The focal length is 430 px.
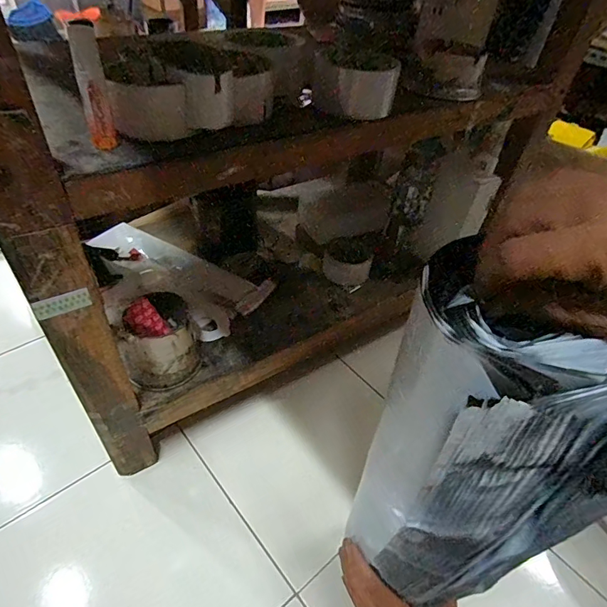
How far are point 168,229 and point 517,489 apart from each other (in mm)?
758

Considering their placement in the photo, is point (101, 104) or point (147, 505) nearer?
point (101, 104)

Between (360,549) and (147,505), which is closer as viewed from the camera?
(360,549)

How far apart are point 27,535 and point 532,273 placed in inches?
25.85

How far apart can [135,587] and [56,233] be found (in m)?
0.44

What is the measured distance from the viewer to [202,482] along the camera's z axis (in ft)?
2.01

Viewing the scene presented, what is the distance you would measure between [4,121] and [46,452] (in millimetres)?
606

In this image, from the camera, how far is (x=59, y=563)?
529 millimetres

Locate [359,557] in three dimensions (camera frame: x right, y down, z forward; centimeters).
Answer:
(6.0, 27.1, 45.5)

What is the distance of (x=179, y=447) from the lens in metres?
0.64

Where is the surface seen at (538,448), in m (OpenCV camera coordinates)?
(0.113, 0.070, 0.205)

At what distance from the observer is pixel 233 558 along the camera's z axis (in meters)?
0.55

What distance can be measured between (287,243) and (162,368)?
33.5 centimetres

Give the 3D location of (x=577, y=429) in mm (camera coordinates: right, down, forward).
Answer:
(125, 57, 194)

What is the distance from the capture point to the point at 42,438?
71.2 centimetres

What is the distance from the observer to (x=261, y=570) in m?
0.54

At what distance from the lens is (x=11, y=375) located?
2.358 feet

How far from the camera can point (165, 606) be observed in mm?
513

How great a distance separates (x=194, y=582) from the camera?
532 mm

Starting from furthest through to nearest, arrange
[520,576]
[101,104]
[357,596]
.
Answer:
[520,576]
[357,596]
[101,104]

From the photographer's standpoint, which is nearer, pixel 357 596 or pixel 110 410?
pixel 357 596

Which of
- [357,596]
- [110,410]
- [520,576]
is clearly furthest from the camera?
[520,576]

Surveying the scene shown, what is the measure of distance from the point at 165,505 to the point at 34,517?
167 mm
